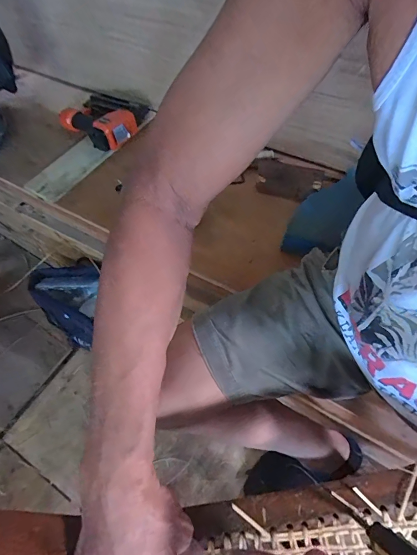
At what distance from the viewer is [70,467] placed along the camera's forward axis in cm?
75.5

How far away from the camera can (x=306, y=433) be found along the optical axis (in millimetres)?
597

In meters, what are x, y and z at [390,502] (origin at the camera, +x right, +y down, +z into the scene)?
(0.174, 0.215, 0.341)

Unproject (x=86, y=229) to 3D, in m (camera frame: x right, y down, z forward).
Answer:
(-0.261, -0.103, 0.761)

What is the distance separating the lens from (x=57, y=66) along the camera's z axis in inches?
38.80

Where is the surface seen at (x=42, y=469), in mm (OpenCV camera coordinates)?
(-352, 409, 760)

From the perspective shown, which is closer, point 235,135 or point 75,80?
point 235,135

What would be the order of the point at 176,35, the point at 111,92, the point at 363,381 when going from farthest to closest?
1. the point at 111,92
2. the point at 176,35
3. the point at 363,381

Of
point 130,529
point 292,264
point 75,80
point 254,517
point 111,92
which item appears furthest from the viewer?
point 75,80

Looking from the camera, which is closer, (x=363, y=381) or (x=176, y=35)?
(x=363, y=381)

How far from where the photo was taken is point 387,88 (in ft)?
0.648

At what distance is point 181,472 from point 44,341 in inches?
18.56

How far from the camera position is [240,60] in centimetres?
22.1

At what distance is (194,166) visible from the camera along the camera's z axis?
267 mm

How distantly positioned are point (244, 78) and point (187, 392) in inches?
14.51

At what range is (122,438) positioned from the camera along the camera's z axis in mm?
255

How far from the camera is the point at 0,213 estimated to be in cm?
94.3

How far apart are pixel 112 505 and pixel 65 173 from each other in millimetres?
694

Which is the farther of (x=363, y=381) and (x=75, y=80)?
(x=75, y=80)

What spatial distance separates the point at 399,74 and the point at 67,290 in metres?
0.726

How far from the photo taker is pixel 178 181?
277mm

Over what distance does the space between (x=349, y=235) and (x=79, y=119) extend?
0.717 meters

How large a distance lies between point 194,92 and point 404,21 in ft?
0.424
